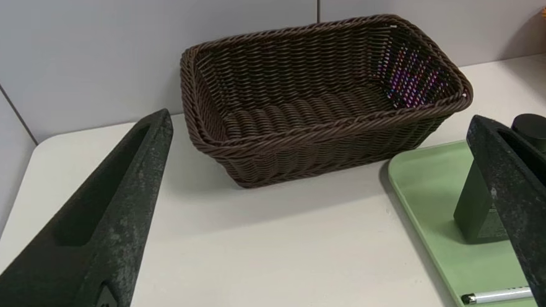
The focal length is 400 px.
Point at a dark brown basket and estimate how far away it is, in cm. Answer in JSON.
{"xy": [322, 96], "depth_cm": 56.2}
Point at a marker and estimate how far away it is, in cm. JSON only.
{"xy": [515, 293], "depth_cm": 34.1}
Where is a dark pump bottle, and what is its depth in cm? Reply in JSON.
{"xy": [476, 218], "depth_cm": 36.1}
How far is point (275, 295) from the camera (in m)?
0.36
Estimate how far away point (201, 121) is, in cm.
39.7
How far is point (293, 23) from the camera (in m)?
0.51
